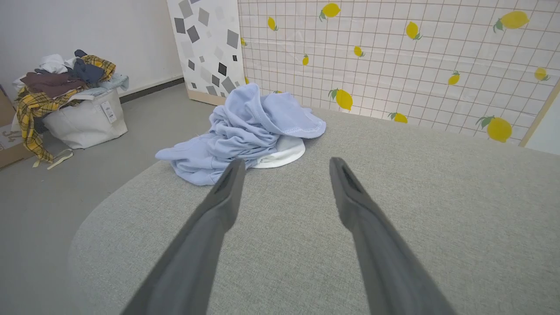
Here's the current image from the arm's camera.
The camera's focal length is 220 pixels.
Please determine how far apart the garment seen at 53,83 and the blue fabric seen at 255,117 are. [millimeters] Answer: approximately 1070 millimeters
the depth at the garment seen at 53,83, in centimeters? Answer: approximately 84.5 centimeters
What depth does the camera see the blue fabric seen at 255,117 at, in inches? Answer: approximately 11.8 inches
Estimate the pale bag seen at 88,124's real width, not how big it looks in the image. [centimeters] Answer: approximately 20.8 centimeters
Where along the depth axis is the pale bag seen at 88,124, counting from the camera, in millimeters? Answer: approximately 995 millimeters
